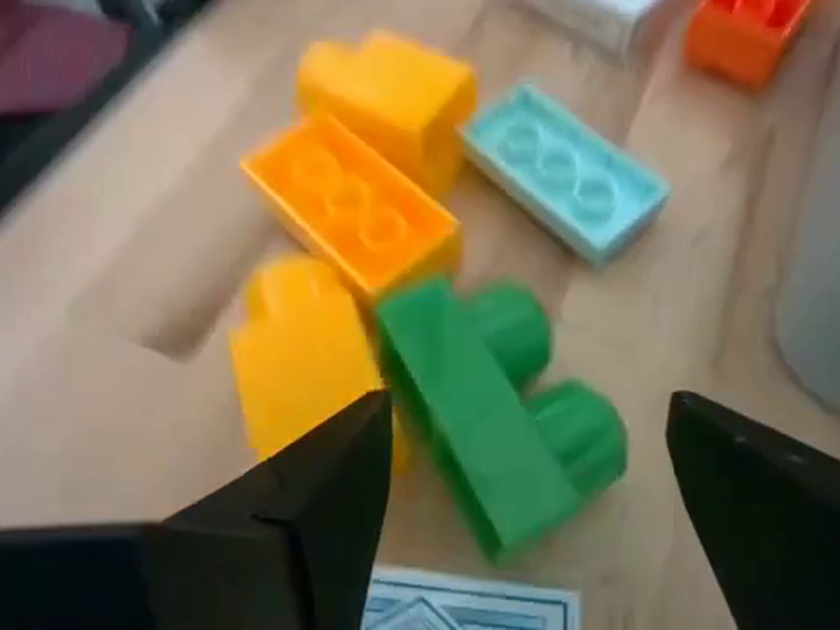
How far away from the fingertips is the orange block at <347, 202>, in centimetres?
approximately 8.6 cm
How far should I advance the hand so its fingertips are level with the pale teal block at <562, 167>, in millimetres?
approximately 85 mm
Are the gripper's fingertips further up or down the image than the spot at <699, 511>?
up
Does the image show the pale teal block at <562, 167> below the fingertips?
no
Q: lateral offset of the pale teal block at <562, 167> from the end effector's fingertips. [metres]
0.014 m right
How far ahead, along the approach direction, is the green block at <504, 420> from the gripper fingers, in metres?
approximately 0.009 m
